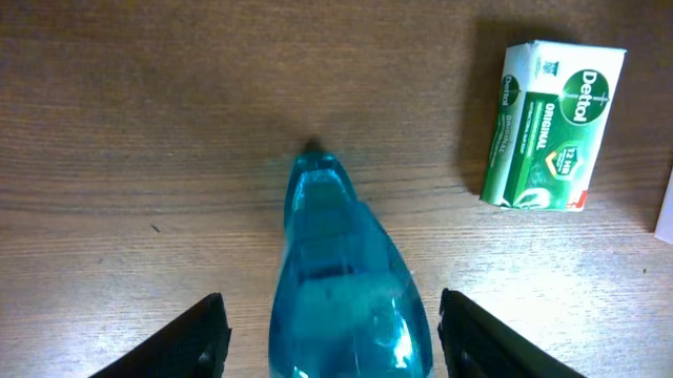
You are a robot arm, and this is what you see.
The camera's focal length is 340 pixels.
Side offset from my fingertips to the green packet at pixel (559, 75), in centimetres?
From here, 11.2 centimetres to the right.

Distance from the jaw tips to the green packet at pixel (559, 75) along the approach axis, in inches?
4.2 inches in the pointing direction.

